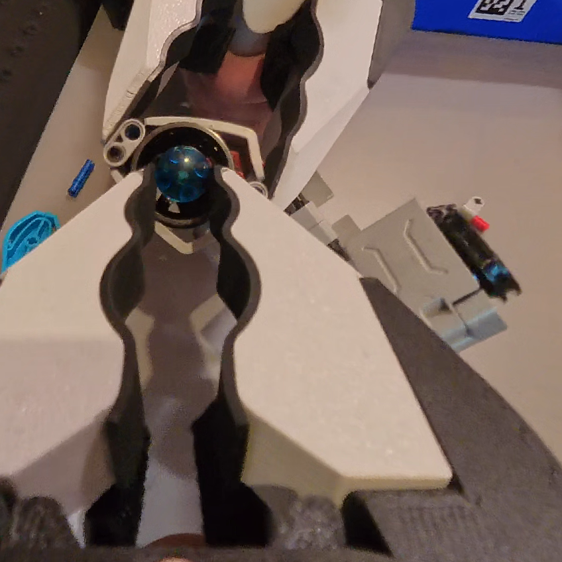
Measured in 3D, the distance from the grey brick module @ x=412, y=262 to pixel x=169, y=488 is one hundred twenty-nine millimetres.
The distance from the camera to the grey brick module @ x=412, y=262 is one hundred fifty-three millimetres.
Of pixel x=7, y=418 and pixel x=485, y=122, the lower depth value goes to pixel x=7, y=418.
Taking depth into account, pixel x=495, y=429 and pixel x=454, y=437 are six millimetres apart.
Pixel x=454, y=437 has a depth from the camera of seventy-six millimetres.
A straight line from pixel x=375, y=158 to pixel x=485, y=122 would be ninety-three millimetres long.
